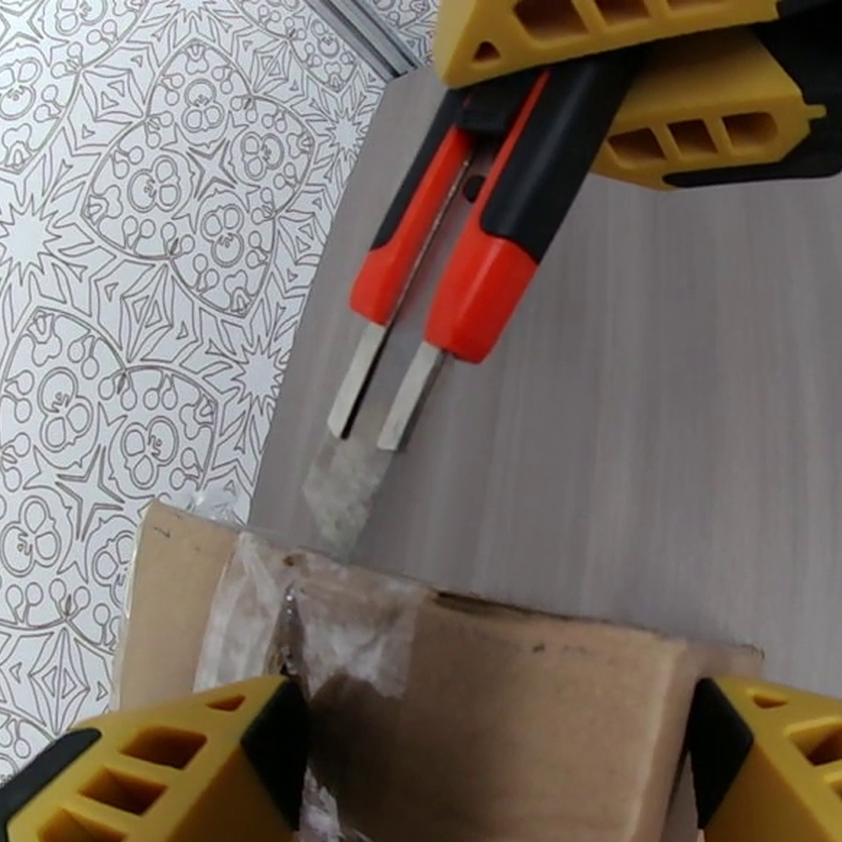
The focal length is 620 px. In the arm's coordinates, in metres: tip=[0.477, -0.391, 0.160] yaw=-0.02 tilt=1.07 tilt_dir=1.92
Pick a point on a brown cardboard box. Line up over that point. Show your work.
Brown cardboard box: pixel (517, 754)
Where the gripper would land: (504, 718)
Gap right in the image ≈ 0.008 m
Gap up in the image ≈ -0.006 m
Image right, in the arm's axes = (cos(yaw), sin(yaw)) = (cos(-0.02), sin(-0.02)) = (1.000, -0.020)
Image up, in the arm's axes = (-sin(yaw), cos(yaw)) = (0.020, 1.000)
Move = gap right × image right + gap up × image up = 0.008 × (1.000, -0.020) + (-0.006) × (0.020, 1.000) = (0.008, -0.006) m
Goal = tip + move = (0.477, -0.391) + (0.008, -0.006) = (0.485, -0.397) m
Distance to move = √(0.008² + (-0.006)²) = 0.010 m
Lined up to begin with (within 0.02 m)? 0.010 < 0.02, so yes
